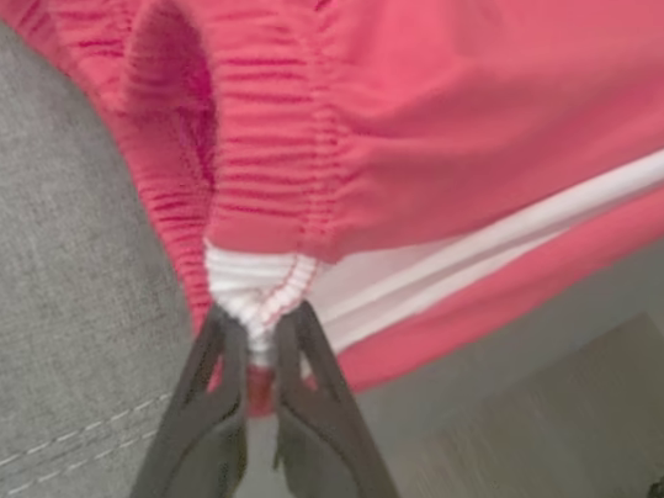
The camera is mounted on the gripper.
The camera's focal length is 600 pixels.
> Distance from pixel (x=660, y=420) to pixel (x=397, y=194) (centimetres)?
About 61.3 cm.
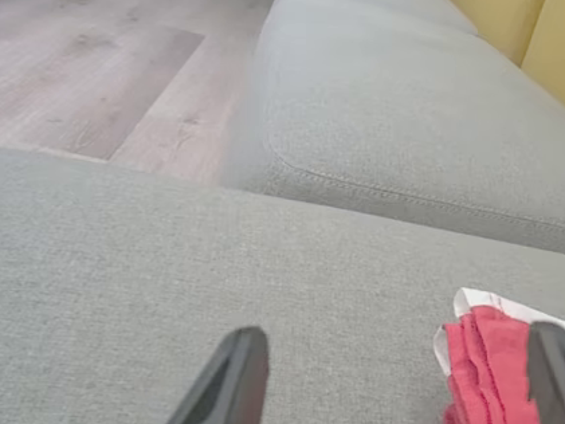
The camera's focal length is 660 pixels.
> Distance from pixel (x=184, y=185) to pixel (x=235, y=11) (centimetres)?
About 266.5 cm.
